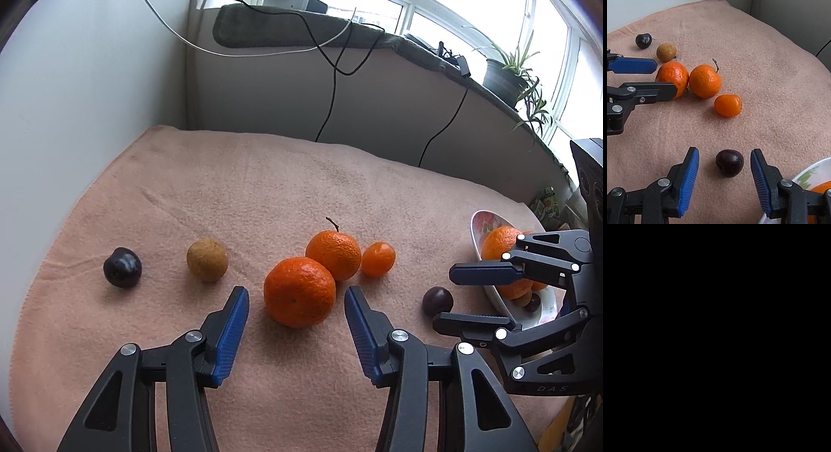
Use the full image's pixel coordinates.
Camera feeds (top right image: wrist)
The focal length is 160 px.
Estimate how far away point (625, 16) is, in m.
0.231
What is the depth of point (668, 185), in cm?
7.3
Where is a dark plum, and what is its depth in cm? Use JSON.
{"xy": [730, 163], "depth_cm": 12.7}
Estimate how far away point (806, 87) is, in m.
0.197
